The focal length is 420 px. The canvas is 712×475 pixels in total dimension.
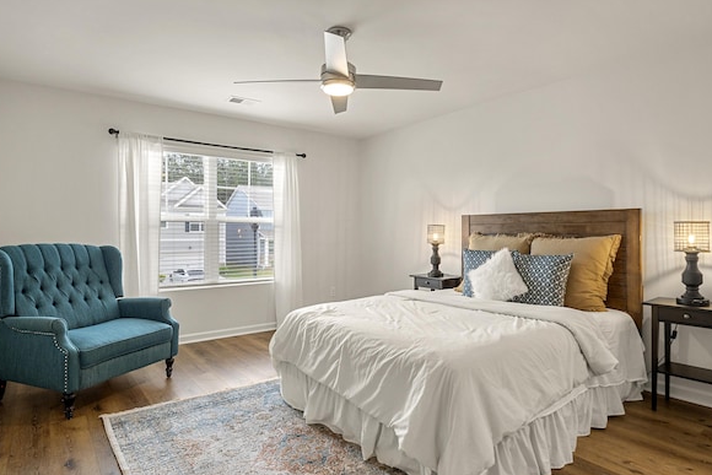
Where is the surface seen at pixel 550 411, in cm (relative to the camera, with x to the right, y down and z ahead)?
(101, 91, 218)

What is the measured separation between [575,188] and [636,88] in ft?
2.86

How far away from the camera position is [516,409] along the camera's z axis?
6.31 ft

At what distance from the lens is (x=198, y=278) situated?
486cm

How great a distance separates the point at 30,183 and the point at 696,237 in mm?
5409

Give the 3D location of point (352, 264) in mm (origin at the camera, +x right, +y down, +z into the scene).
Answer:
(-46, 390, 6051)

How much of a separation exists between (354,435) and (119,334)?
1952 mm

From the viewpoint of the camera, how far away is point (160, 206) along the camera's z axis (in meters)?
4.45

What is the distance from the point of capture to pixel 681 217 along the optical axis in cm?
308

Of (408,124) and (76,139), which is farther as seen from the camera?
(408,124)

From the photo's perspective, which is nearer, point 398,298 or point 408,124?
point 398,298

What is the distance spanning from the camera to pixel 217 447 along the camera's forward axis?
2.41 metres

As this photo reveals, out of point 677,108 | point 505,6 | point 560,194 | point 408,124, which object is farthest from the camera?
point 408,124

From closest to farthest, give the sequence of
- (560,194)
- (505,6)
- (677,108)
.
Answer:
(505,6)
(677,108)
(560,194)

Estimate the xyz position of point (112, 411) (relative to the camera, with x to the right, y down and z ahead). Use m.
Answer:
(-1.68, 1.20, 2.88)

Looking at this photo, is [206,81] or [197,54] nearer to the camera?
[197,54]

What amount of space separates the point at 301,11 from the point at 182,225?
2968 mm

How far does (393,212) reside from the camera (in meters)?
5.53

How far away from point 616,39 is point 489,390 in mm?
2618

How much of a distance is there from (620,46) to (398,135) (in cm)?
277

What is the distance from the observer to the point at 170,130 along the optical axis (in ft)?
15.0

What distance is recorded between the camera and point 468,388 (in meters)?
1.81

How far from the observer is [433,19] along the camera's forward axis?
8.70 feet
